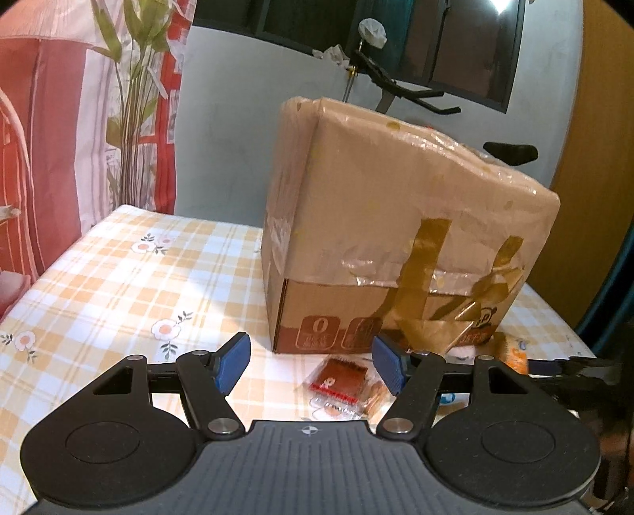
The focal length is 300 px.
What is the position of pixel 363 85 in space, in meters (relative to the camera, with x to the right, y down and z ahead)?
(0.317, -1.071, 1.469)

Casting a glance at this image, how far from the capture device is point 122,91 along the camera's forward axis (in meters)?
0.395

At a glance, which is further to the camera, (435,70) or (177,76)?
(435,70)

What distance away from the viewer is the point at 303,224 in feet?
0.671

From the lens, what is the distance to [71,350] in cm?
20.6

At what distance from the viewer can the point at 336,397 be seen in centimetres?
23.5

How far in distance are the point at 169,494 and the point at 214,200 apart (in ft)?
4.162

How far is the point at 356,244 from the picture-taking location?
0.217 m

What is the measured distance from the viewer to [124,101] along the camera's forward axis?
0.413m

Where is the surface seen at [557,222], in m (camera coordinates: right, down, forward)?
(0.731, -0.138, 0.633)

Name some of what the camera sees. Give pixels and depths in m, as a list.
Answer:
- taped cardboard box (396, 222): 0.211 m
- red-brown snack packet (341, 376): 0.258 m
- checked tablecloth (119, 285): 0.300 m
- plant (135, 99): 0.441 m

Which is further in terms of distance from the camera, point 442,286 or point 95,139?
point 95,139

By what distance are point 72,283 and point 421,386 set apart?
0.381 m

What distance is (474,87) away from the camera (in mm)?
1145

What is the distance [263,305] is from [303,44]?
1.533 meters

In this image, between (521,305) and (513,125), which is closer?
(521,305)

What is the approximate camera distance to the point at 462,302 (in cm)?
26.1

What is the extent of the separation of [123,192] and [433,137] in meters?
0.593
